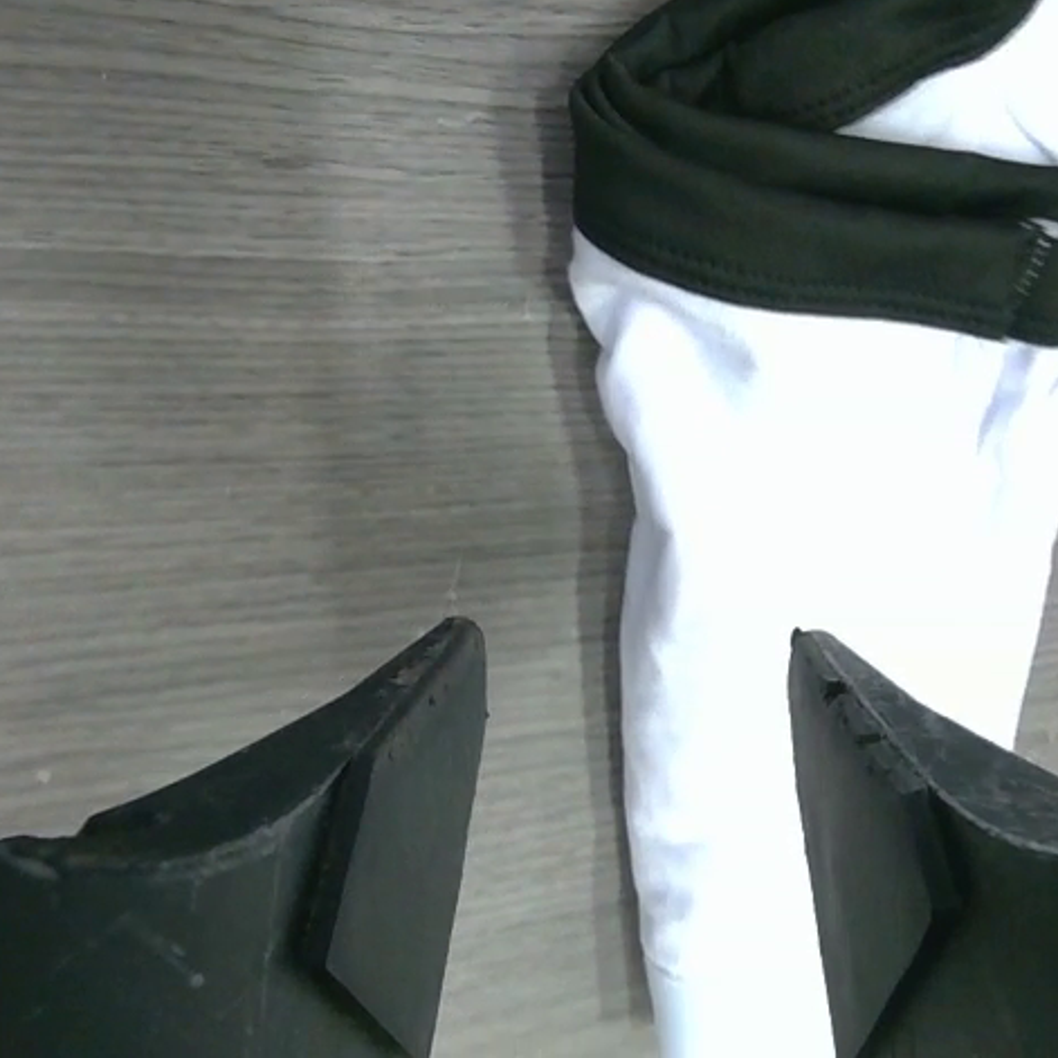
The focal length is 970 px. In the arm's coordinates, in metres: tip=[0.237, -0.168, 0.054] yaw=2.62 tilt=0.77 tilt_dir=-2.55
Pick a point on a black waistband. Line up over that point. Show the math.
Black waistband: at (791, 216)
Where the gripper would land: (555, 583)
Gap right in the picture ≈ 0.025 m
Gap up in the picture ≈ 0.064 m
Picture right, in the arm's axes = (cos(yaw), sin(yaw)) = (cos(2.62), sin(2.62)) = (-0.867, 0.498)
Picture up, in the arm's axes = (-sin(yaw), cos(yaw)) = (-0.498, -0.867)
Move = gap right × picture right + gap up × picture up = 0.025 × (-0.867, 0.498) + 0.064 × (-0.498, -0.867) = (-0.054, -0.043) m
Goal = tip + move = (0.237, -0.168) + (-0.054, -0.043) = (0.183, -0.211) m
Distance to move = √((-0.054)² + (-0.043)²) = 0.069 m
Already lined up (within 0.02 m)? 0.069 ≥ 0.02, so no
